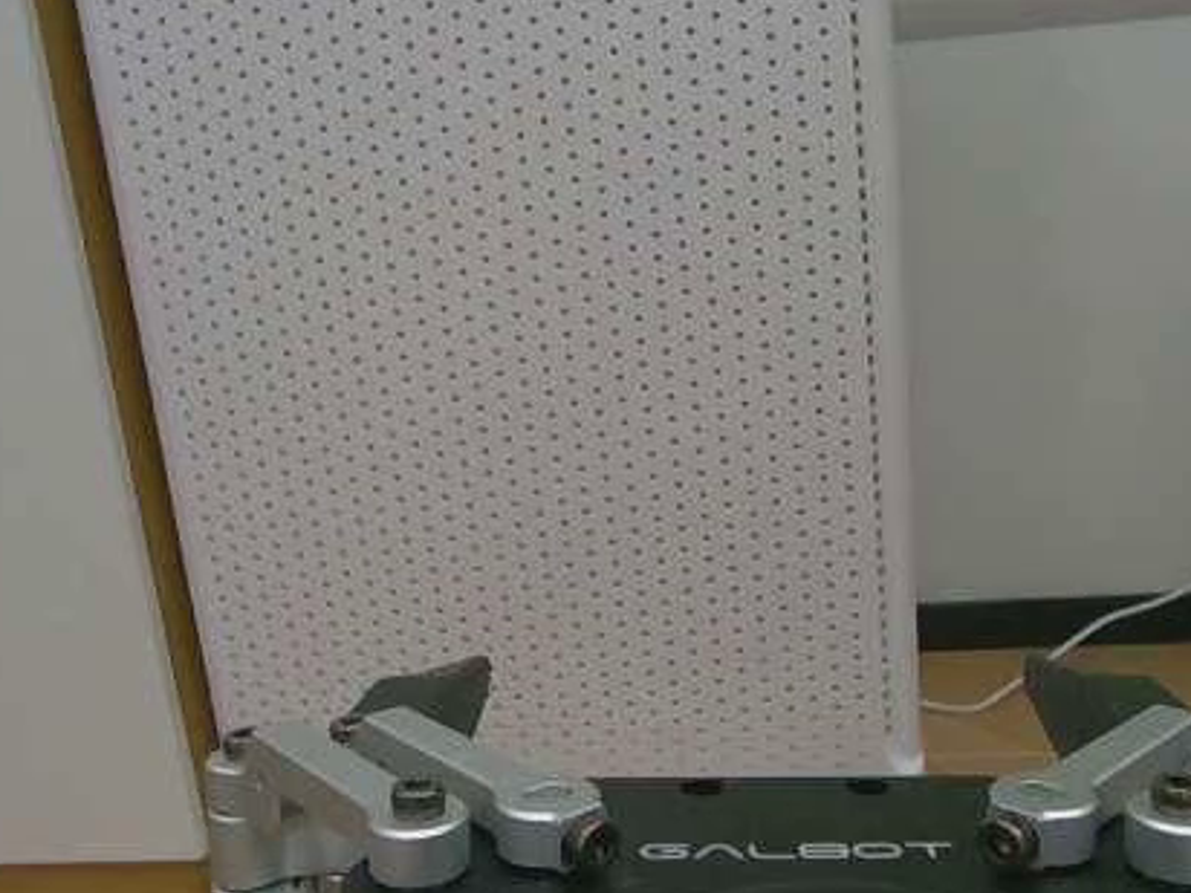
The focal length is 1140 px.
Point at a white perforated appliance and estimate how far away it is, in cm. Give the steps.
Location: (498, 229)
Edge pixels: (127, 255), (895, 219)
Apparent size = √((895 − 127)² + (255 − 219)²) = 769 px
Real size ≈ 53.5 cm
Depth = focal length × real size / apparent size = 1140 × 53.5 / 769 = 79.3 cm
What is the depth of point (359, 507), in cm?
82.9
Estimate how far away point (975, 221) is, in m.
1.22
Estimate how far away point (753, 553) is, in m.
0.81
